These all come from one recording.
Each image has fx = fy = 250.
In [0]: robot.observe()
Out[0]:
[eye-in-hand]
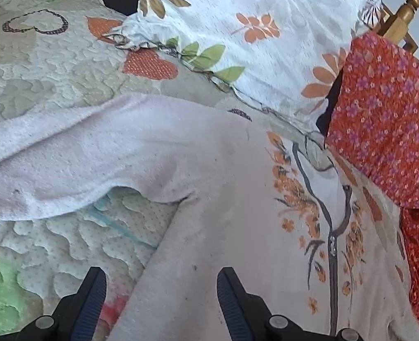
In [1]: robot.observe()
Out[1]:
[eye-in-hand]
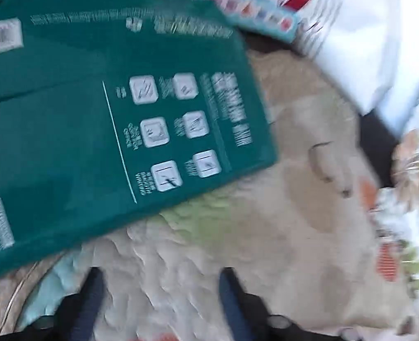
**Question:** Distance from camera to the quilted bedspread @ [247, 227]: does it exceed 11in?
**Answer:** No

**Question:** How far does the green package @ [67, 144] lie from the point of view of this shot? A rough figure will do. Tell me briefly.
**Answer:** That's 6in.

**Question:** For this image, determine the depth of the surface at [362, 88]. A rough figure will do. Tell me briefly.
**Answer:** About 18in.

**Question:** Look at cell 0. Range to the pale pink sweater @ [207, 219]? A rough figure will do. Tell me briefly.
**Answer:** I'd say 9in.

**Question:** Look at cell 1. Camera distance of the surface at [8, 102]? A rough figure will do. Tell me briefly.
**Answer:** It's roughly 5in from the lens.

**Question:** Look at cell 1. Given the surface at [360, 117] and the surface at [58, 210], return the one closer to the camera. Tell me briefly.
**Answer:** The surface at [58, 210] is closer.

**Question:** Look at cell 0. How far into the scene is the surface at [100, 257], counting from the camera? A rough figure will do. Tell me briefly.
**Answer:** Looks like 6in.

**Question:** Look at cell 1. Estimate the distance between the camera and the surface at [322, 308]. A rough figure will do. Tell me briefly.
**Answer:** Close to 9in.

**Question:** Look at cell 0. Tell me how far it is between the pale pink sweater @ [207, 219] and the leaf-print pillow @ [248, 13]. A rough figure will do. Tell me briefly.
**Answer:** Approximately 14in.

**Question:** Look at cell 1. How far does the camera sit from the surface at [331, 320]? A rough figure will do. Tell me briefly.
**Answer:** It's 9in away.

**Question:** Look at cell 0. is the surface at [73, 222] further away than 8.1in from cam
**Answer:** No

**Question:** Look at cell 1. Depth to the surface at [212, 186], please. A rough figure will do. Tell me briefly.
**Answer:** 8in, roughly.

